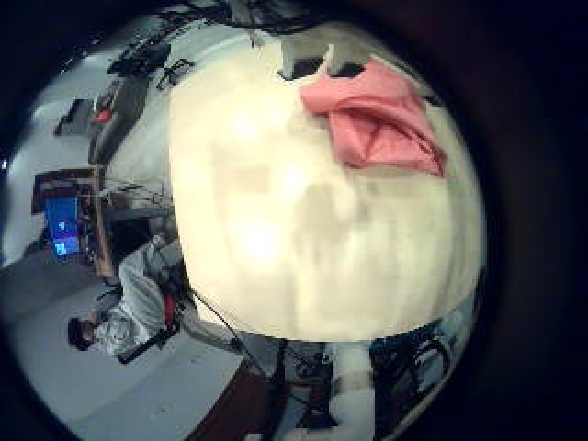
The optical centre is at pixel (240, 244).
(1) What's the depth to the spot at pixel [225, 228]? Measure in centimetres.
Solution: 27.7 cm.
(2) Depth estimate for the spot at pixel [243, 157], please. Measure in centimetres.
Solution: Depth: 22.7 cm.
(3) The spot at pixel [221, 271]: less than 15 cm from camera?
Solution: no
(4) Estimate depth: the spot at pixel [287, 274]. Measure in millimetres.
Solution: Roughly 242 mm.
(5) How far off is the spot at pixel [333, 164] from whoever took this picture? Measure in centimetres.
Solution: The camera is 16.9 cm from the spot at pixel [333, 164].
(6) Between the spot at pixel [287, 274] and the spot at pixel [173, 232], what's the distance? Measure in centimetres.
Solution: Looks like 141.2 cm.
